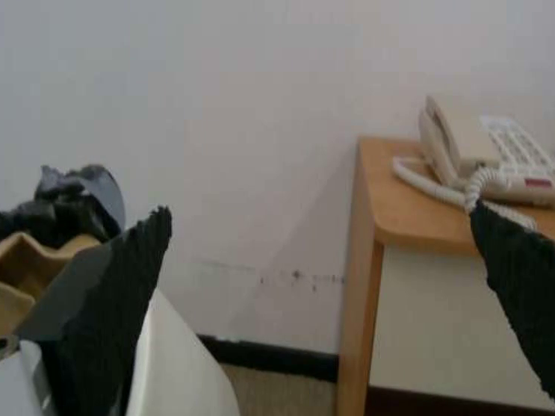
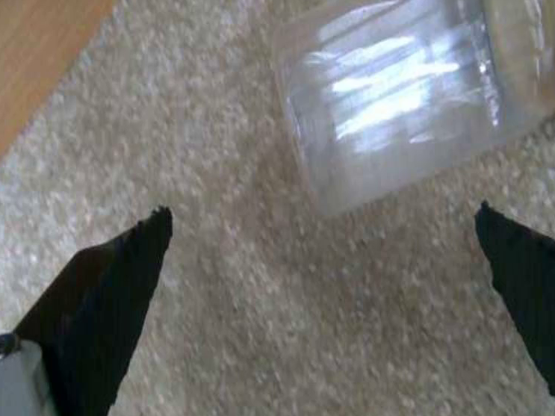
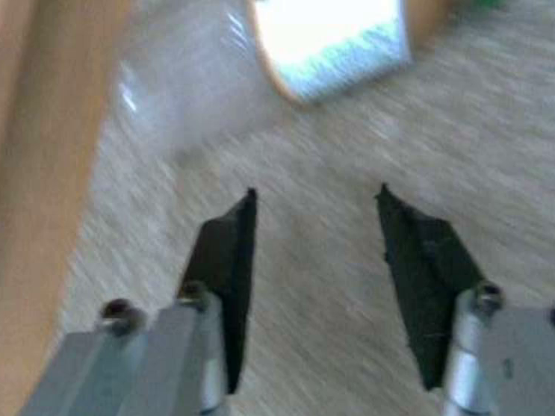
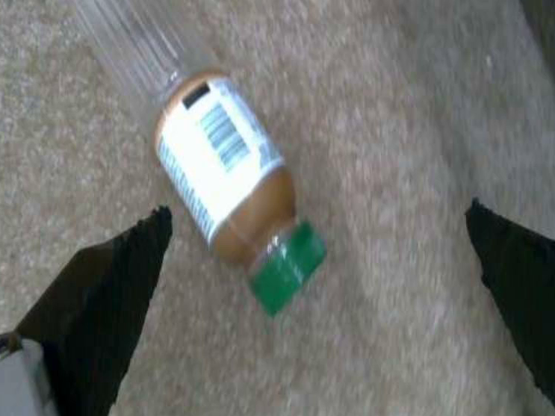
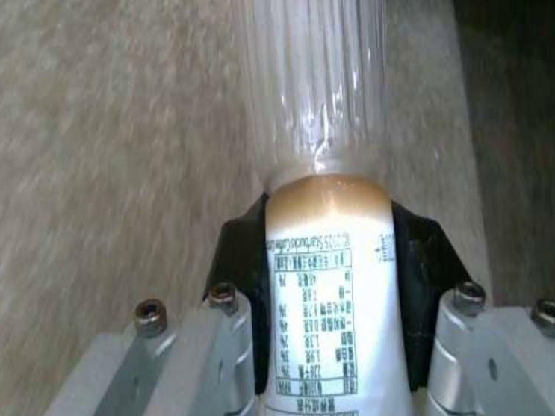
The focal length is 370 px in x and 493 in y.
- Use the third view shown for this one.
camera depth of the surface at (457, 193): 143 mm
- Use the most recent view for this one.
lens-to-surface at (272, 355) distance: 106 mm
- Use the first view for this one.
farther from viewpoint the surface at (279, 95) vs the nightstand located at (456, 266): the surface at (279, 95)
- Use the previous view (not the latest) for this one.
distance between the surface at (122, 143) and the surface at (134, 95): 36 mm
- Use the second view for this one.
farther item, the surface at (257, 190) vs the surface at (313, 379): the surface at (257, 190)
